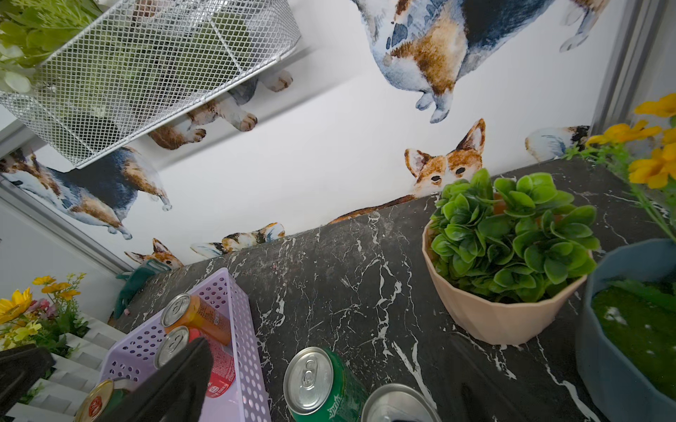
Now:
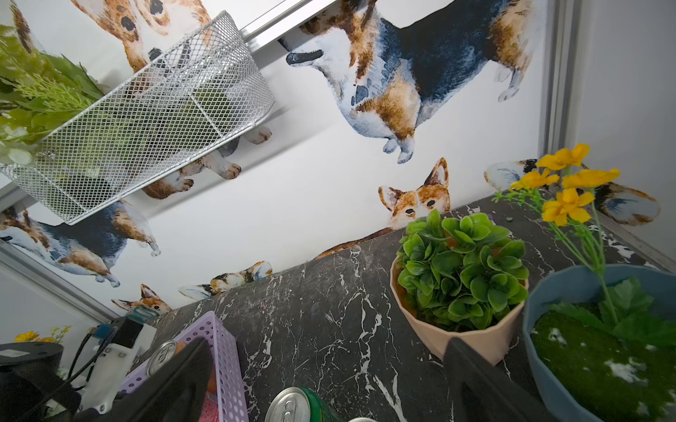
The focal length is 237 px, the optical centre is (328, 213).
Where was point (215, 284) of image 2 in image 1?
[226, 243]
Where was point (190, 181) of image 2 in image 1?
[202, 132]
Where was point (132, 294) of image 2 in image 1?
[145, 247]
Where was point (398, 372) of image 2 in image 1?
[419, 340]
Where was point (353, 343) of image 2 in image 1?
[370, 308]
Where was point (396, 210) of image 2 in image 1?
[422, 177]
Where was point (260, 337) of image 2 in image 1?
[273, 296]
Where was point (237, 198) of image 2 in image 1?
[252, 154]
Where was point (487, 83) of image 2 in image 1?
[550, 27]
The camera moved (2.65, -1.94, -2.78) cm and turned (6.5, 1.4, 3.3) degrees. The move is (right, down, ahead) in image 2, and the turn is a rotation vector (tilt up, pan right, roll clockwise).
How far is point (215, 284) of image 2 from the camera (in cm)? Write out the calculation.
Match in image 1: (226, 243)
Lens distortion: small
Without the rotation = (226, 243) rotated by (-6.5, -1.4, -3.3) degrees = (219, 278)
Shift in y = 278 - 284 = -6 px, too small to triangulate
Estimated depth: about 68.2 cm
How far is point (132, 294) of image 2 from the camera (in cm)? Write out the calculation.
Match in image 1: (145, 247)
Lens distortion: small
Without the rotation = (145, 247) rotated by (-6.5, -1.4, -3.3) degrees = (134, 287)
Shift in y = 287 - 294 = -7 px, too small to triangulate
Estimated depth: about 71.0 cm
